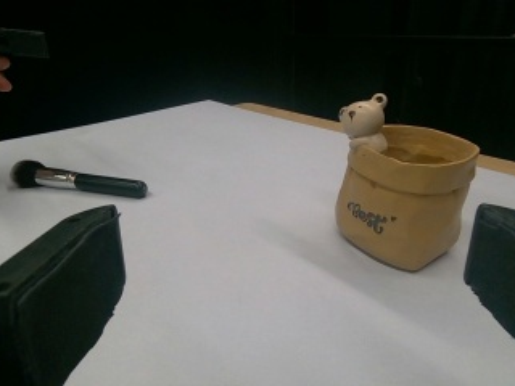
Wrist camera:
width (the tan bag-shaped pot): 7.5 cm
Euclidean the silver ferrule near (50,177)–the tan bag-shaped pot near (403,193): 34.2 cm
